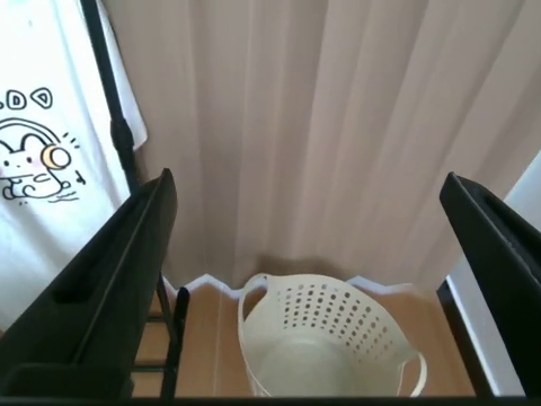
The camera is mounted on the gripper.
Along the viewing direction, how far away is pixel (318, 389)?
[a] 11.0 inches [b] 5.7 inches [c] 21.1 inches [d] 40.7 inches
d

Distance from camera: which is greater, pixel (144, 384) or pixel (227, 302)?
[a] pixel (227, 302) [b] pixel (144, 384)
a

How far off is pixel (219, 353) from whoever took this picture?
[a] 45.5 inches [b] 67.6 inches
a

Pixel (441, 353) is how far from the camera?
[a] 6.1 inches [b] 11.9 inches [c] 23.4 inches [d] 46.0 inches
d

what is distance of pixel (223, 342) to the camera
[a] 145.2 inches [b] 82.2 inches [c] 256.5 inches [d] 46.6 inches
d

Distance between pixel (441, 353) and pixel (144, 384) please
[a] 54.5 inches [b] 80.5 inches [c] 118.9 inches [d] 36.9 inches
d

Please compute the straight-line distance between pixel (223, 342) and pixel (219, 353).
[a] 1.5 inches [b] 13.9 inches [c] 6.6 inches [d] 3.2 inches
a

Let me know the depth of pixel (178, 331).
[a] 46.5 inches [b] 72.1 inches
a

